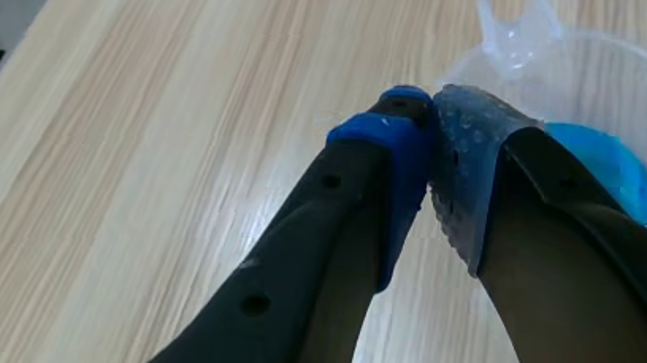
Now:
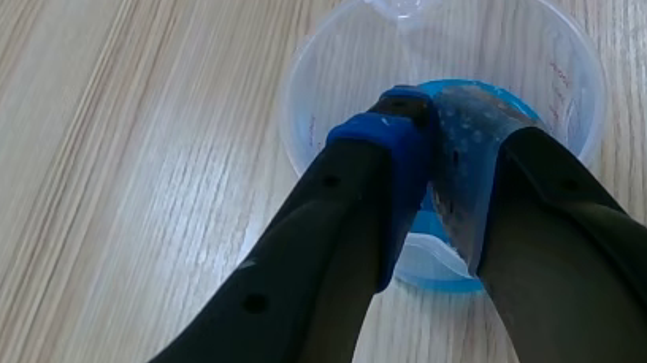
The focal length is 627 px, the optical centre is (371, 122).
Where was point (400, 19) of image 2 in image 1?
[514, 69]
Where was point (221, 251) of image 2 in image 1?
hidden
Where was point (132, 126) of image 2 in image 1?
[261, 157]
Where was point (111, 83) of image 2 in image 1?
[241, 119]
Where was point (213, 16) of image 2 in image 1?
[331, 62]
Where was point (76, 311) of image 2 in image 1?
hidden
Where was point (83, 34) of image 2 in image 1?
[215, 75]
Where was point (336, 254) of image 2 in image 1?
on the gripper
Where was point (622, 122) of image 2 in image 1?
out of view
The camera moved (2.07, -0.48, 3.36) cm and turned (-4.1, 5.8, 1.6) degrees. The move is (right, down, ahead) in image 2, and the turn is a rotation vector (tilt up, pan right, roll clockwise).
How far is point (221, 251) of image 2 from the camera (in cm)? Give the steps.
In image 1: hidden, so can't triangulate
Depth by eye ≈ 25.8 cm
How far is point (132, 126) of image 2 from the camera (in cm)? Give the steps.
In image 1: (261, 157)
Lens distortion: small
With the camera's turn undone = (261, 157) rotated by (4.1, -5.8, -1.6) degrees = (195, 116)
Shift in x = 195 − 132 = 63 px
Pixels from centre = 195 − 371 = -176 px
Depth = (focal length × move right − pixels from centre × move ahead) / shift = (627 × 2.07 − (-176) × 3.36) / 63 = (1297.89 − (-591.36)) / 63 = 1889.25 / 63 = 30.0 cm
